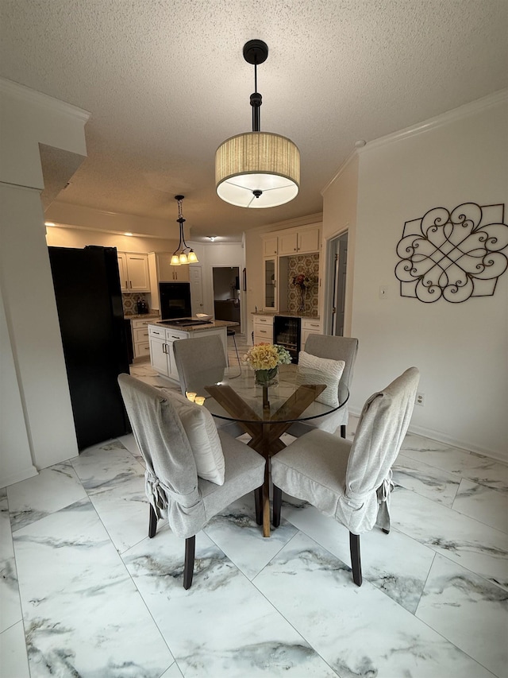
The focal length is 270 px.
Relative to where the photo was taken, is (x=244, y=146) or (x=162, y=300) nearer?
(x=244, y=146)

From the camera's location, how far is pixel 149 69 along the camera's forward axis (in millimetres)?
1643

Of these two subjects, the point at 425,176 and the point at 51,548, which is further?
the point at 425,176

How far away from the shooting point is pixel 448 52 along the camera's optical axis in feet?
5.12

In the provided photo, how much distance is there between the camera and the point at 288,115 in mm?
2125

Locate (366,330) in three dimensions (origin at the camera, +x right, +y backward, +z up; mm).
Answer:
(1156, -2826, 90)

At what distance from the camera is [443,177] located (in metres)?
2.22

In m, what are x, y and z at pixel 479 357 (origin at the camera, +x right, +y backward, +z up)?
(1.82, -2.22, -0.15)

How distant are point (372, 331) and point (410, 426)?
978 millimetres

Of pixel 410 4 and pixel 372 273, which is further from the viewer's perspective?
pixel 372 273

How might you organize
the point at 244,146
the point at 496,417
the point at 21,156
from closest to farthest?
the point at 244,146, the point at 21,156, the point at 496,417

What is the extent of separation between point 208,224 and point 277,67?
4.25 m

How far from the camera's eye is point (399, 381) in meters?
1.21

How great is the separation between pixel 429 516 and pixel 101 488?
218 centimetres

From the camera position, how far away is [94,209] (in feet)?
14.3

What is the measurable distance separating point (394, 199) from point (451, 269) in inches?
31.4

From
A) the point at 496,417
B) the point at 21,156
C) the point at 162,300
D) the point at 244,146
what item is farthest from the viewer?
the point at 162,300

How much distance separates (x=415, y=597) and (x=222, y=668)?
2.85 feet

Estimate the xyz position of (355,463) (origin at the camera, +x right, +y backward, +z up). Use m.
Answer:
(0.43, -1.17, -0.53)

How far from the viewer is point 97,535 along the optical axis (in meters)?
1.59

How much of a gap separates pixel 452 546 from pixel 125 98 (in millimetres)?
3409

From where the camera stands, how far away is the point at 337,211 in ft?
10.9

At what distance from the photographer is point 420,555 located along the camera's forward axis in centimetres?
142
